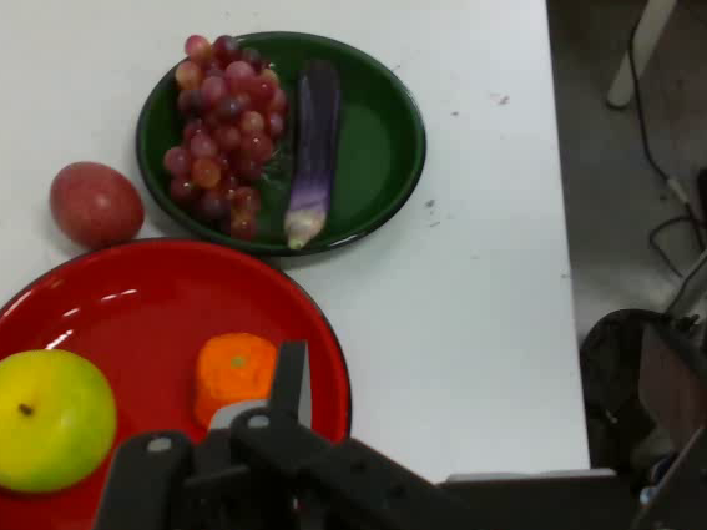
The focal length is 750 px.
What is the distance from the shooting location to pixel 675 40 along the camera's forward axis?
159.2 centimetres

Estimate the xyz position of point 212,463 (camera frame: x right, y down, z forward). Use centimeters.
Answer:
(-2.4, 3.4, 13.1)

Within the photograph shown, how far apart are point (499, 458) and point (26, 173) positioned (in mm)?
404

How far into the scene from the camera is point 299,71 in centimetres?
63.4

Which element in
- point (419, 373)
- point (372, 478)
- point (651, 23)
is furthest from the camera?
point (651, 23)

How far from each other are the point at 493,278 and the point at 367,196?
116mm

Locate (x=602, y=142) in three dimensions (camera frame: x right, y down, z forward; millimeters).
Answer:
(469, -230, 1430)

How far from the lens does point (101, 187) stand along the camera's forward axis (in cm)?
51.6

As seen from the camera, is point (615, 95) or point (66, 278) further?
point (615, 95)

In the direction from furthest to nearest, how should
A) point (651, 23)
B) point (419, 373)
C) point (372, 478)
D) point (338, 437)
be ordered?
point (651, 23) > point (419, 373) > point (338, 437) > point (372, 478)

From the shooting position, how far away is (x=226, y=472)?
0.124 m

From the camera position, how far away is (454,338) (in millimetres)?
533

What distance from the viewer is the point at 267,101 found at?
0.580 metres

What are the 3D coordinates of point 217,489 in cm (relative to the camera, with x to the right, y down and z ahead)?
(-2.2, 3.7, 12.4)

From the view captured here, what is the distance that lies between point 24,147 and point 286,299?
0.252 m

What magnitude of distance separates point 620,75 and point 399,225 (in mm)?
1048

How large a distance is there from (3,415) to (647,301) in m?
1.065

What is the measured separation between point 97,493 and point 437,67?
0.439 m

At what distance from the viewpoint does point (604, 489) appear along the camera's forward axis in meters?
0.116

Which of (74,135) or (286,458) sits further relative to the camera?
(74,135)

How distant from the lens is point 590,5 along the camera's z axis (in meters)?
1.626

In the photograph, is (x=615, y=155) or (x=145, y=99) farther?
(x=615, y=155)

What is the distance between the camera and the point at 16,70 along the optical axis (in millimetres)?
630
